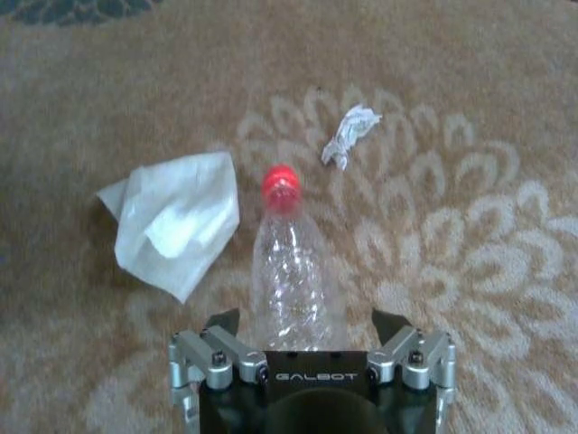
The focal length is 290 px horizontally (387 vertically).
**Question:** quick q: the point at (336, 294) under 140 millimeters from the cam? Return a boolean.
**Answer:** False

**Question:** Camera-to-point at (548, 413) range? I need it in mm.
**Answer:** 227 millimeters

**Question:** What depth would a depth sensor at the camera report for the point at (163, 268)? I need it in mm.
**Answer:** 249 millimeters

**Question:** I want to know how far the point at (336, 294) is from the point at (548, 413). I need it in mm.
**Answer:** 177 millimeters

